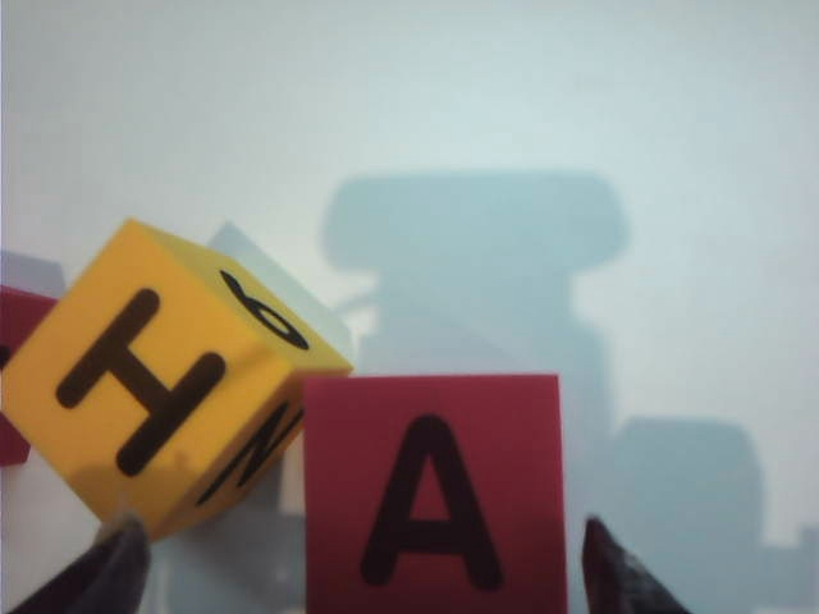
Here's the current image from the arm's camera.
Estimate the camera's range to the pink-red block at (13, 453). Give it in cm.
Answer: 17.5 centimeters
To grab the pink-red block at (13, 453), do I steer left or right?
Answer: left
